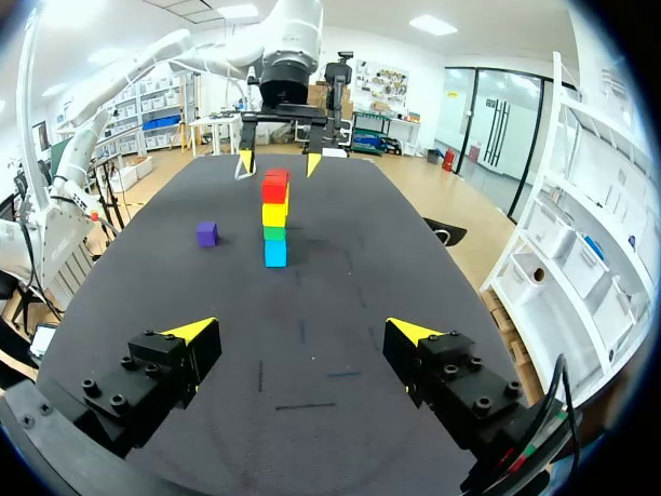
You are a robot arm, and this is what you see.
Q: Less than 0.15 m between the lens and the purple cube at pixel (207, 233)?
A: No.
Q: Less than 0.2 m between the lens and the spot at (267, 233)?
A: No.
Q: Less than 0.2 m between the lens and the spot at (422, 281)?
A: No.
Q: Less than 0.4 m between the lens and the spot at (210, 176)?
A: No.
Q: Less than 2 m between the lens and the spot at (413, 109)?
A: No.
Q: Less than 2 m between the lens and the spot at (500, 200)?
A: No.
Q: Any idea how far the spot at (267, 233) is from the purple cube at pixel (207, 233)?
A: 0.11 m.
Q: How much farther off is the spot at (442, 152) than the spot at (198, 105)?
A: 1.47 m.
